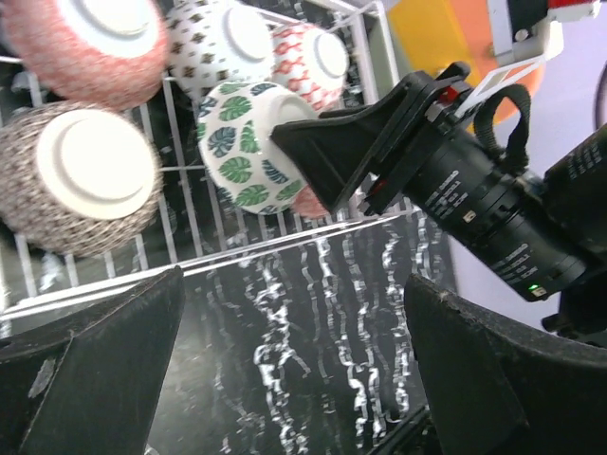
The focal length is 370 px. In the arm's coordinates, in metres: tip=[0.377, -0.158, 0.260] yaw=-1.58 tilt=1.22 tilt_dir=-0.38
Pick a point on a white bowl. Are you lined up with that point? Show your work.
White bowl: at (253, 172)
Going straight down, the gripper lands at: (101, 289)
Offset right in the picture ~ 0.064 m
Offset up in the picture ~ 0.089 m
Picture right, in the arm's axes = (cos(yaw), sin(yaw)) = (cos(-1.58), sin(-1.58)) = (-0.009, -1.000)
Picture up, in the arm's axes = (-sin(yaw), cos(yaw)) = (1.000, -0.009)
Move = offset right * picture right + offset up * picture up = 0.064 * (-0.009, -1.000) + 0.089 * (1.000, -0.009) = (0.088, -0.065) m
Goal = tip + move = (0.377, -0.158) + (0.088, -0.065) = (0.465, -0.223) m
Length of the move = sqrt(0.088**2 + (-0.065)**2) = 0.109 m
Lined up (within 0.02 m)? 0.109 >= 0.02, so no
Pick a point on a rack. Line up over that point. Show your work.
Rack: at (199, 232)
Going straight down, the gripper lands at: (101, 289)
Offset right in the picture ~ 0.091 m
Offset up in the picture ~ 0.062 m
Picture right, in the arm's axes = (cos(yaw), sin(yaw)) = (cos(-1.58), sin(-1.58)) = (-0.009, -1.000)
Picture up, in the arm's axes = (-sin(yaw), cos(yaw)) = (1.000, -0.009)
Move = offset right * picture right + offset up * picture up = 0.091 * (-0.009, -1.000) + 0.062 * (1.000, -0.009) = (0.061, -0.092) m
Goal = tip + move = (0.377, -0.158) + (0.061, -0.092) = (0.438, -0.250) m
Length of the move = sqrt(0.061**2 + (-0.092)**2) = 0.110 m
Lined up before the move (within 0.02 m)? 0.110 >= 0.02, so no
